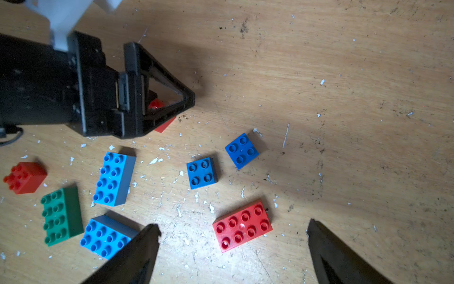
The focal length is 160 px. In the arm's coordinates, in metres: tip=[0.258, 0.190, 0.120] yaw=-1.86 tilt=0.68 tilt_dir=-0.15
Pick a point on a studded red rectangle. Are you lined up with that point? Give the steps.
Studded red rectangle: at (243, 225)
Spot straight below the gripper: (239, 203)
Gap right in the picture ~ 0.006 m
Gap up in the picture ~ -0.019 m
Picture right, in the arm's axes = (cos(yaw), sin(yaw)) = (cos(-1.86), sin(-1.86)) = (-0.285, -0.958)
Picture up, in the arm's axes = (-sin(yaw), cos(yaw)) = (0.958, -0.285)
Move = gap right * picture right + gap up * picture up = 0.006 * (-0.285, -0.958) + (-0.019) * (0.958, -0.285) = (-0.020, 0.000) m
Goal = tip + move = (0.258, 0.190) + (-0.020, 0.000) = (0.238, 0.190) m
Distance to move = sqrt((-0.020)**2 + 0.000**2) = 0.02000 m
Lined up (within 0.02 m)? 0.02000 >= 0.02, so no
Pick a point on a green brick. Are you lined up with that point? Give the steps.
Green brick: at (62, 215)
Spot straight below the gripper: (239, 203)
Gap right in the picture ~ -0.235 m
Gap up in the picture ~ -0.017 m
Picture right, in the arm's axes = (cos(yaw), sin(yaw)) = (cos(-1.86), sin(-1.86)) = (-0.285, -0.958)
Picture up, in the arm's axes = (-sin(yaw), cos(yaw)) = (0.958, -0.285)
Move = gap right * picture right + gap up * picture up = -0.235 * (-0.285, -0.958) + (-0.017) * (0.958, -0.285) = (0.051, 0.230) m
Goal = tip + move = (0.258, 0.190) + (0.051, 0.230) = (0.309, 0.420) m
Distance to move = sqrt(0.051**2 + 0.230**2) = 0.236 m
Lined up (within 0.02 m)? 0.236 >= 0.02, so no
